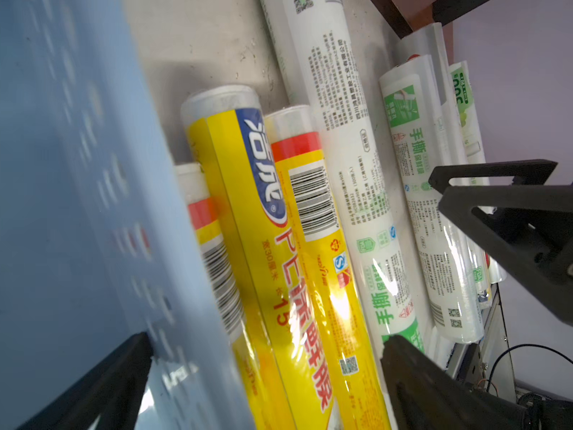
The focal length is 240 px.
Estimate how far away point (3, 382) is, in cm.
8.6
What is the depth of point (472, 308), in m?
0.271
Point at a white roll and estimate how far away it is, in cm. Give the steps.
Pixel: (408, 84)
Edge pixels: (403, 64), (465, 343)
Size in the image = sqrt((465 - 403)^2 + (343 - 64)^2) = 286 px
Real size ≈ 29.9 cm
Depth = focal length * real size / size in the image = 240 * 29.9 / 286 = 25.1 cm
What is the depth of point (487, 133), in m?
0.479
